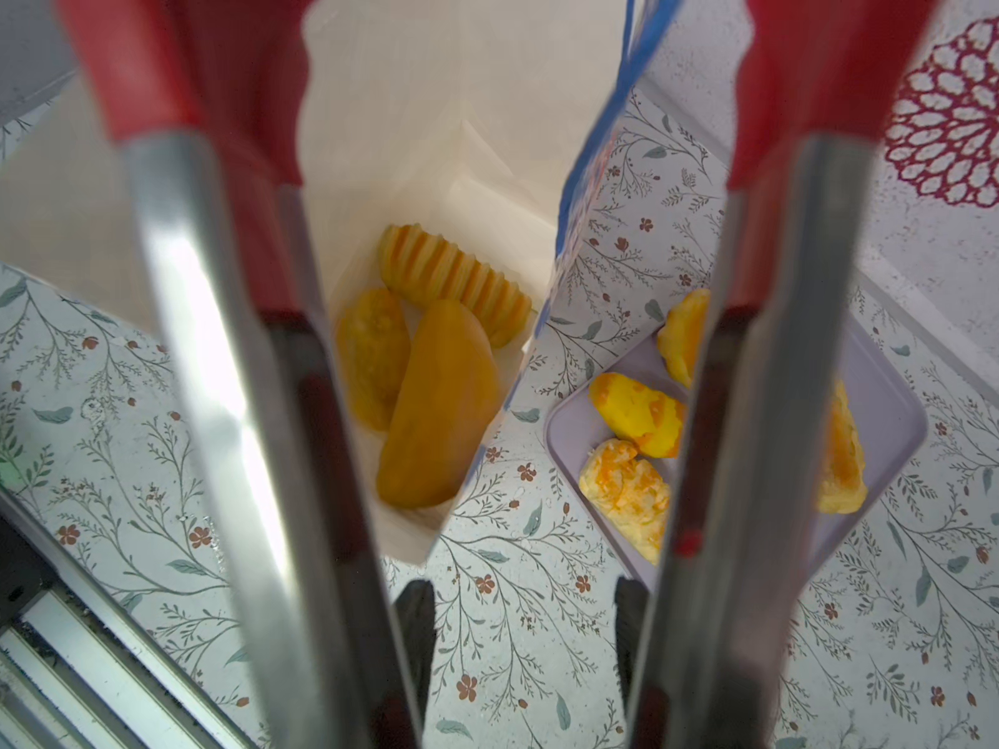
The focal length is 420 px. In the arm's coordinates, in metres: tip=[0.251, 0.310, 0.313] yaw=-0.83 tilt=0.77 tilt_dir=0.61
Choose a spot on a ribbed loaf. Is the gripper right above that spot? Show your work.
Ribbed loaf: at (455, 285)
Going straight down, the gripper lands at: (478, 527)
Error right in the image ≈ -0.026 m
Error up in the image ≈ 0.177 m
Image right, in the arm's axes = (cos(yaw), sin(yaw)) = (cos(-0.83), sin(-0.83)) = (0.675, -0.738)
Image up, in the arm's axes = (-sin(yaw), cos(yaw)) = (0.738, 0.675)
Move = error right * image right + error up * image up = -0.026 * (0.675, -0.738) + 0.177 * (0.738, 0.675) = (0.113, 0.139) m
Target = tip + move = (0.251, 0.310) + (0.113, 0.139) = (0.364, 0.449) m
Length of the move = sqrt(0.113^2 + 0.139^2) = 0.179 m
Lined up (within 0.02 m)? 0.179 >= 0.02, so no
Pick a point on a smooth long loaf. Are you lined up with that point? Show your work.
Smooth long loaf: at (436, 402)
Going straight down, the gripper lands at: (478, 527)
Error right in the image ≈ -0.032 m
Error up in the image ≈ 0.072 m
Image right, in the arm's axes = (cos(yaw), sin(yaw)) = (cos(-0.83), sin(-0.83)) = (0.675, -0.738)
Image up, in the arm's axes = (-sin(yaw), cos(yaw)) = (0.738, 0.675)
Move = error right * image right + error up * image up = -0.032 * (0.675, -0.738) + 0.072 * (0.738, 0.675) = (0.032, 0.072) m
Target = tip + move = (0.251, 0.310) + (0.032, 0.072) = (0.283, 0.382) m
Length of the move = sqrt(0.032^2 + 0.072^2) = 0.079 m
Lined up (within 0.02 m)? 0.079 >= 0.02, so no
